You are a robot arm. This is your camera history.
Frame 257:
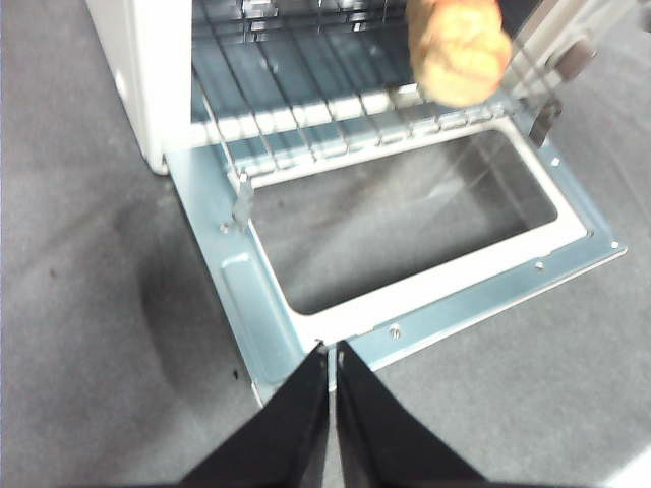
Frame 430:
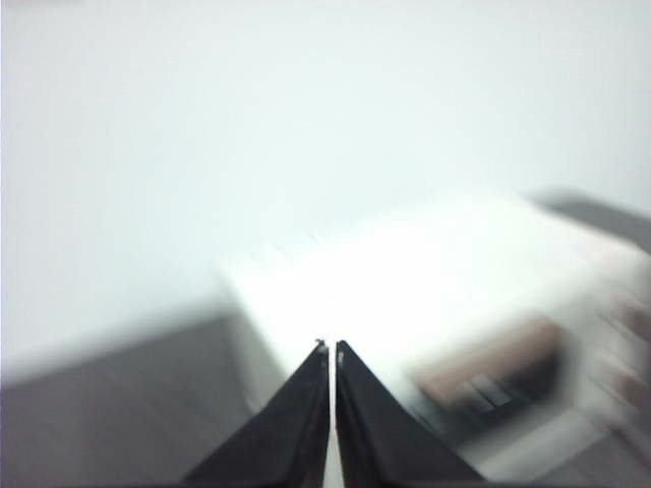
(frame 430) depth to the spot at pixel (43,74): 22 inches
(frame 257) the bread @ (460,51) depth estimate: 12 inches
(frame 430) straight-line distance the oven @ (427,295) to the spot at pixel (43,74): 21 inches
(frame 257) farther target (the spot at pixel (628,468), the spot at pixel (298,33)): the spot at pixel (298,33)
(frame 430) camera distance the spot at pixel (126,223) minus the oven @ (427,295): 11 inches
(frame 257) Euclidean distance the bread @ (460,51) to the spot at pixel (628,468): 12 inches
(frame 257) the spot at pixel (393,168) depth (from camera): 15 inches
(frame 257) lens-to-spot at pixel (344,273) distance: 13 inches
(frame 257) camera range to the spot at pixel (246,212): 10 inches
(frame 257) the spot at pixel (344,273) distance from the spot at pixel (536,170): 7 inches
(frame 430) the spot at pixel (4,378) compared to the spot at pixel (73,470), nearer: the spot at pixel (73,470)
